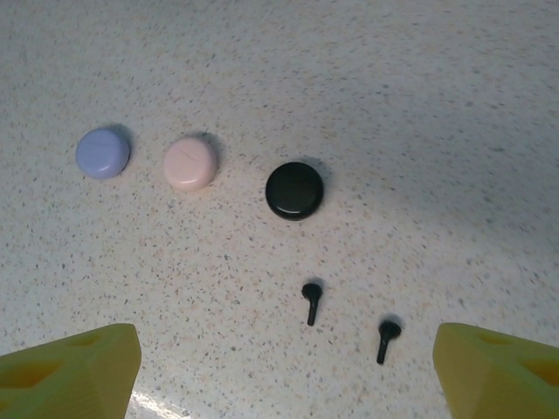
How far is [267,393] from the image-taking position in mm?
264

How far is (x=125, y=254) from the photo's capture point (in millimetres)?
307

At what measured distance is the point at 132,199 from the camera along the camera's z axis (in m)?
0.32

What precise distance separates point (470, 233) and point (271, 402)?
0.20m

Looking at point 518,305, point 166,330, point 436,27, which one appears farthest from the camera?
point 436,27

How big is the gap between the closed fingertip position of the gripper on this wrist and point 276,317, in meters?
0.19

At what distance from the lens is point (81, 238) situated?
316 mm

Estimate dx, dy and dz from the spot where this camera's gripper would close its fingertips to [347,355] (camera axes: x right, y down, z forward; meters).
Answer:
(0.050, 0.075, 0.169)

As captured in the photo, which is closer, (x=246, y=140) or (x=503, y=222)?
(x=503, y=222)

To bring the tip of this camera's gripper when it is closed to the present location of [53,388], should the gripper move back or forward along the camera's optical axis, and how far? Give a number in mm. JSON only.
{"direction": "back", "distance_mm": 31}

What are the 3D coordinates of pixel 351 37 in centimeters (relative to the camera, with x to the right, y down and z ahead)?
(6.7, -16.7, 32.2)

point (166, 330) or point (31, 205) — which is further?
point (31, 205)

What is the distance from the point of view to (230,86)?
329 mm

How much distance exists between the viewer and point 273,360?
269 millimetres

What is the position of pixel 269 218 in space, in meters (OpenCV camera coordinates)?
(-0.010, 0.005, 0.295)

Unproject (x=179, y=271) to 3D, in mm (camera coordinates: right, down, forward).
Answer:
(-88, 50, 296)

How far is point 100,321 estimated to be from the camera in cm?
29.6

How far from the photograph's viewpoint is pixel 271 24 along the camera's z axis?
338 millimetres

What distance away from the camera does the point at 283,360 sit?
0.27 m

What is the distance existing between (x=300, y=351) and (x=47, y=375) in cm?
22.4

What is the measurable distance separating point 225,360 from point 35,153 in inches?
11.12

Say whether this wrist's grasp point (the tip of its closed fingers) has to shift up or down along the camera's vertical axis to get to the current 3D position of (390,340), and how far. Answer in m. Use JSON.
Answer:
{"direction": "down", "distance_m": 0.063}

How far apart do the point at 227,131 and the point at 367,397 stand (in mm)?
251

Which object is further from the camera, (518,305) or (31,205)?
(31,205)

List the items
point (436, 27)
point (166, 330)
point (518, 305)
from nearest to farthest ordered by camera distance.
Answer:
point (518, 305), point (166, 330), point (436, 27)

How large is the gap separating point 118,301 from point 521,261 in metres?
0.33
